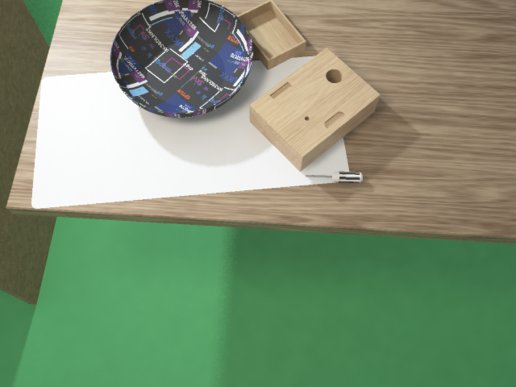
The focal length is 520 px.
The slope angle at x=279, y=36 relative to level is 0°.
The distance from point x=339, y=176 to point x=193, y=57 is 13.0 inches.
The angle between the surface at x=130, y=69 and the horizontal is 37°.
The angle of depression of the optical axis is 67°.
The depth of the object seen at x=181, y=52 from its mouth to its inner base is 2.1 inches.
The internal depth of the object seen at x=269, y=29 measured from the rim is 0.9 inches.
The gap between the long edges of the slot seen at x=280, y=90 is 0.4 inches.
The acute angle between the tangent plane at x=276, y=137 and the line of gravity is 1°.
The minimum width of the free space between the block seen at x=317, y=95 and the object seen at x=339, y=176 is 0.5 inches.
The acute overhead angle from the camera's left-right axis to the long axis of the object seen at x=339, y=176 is 2°.
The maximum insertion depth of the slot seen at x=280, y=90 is 0.2 inches.
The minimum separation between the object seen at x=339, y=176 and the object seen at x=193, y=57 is 6.6 inches.
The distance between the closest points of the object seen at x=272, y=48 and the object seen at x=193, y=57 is 0.8 inches.
